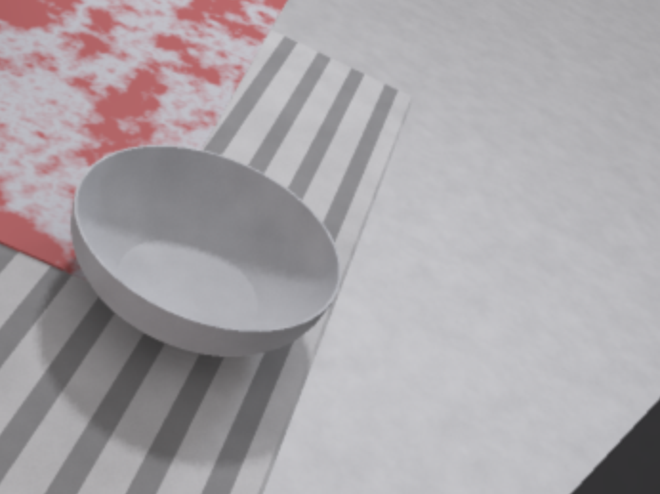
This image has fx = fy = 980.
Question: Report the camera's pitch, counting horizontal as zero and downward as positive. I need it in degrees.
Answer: 34

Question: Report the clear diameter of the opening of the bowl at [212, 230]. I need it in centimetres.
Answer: 11

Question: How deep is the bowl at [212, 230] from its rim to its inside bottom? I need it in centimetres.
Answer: 3

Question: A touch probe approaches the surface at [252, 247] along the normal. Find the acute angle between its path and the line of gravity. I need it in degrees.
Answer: 35

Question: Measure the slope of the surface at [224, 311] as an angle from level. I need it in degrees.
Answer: 0

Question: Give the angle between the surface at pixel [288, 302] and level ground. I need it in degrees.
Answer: 37

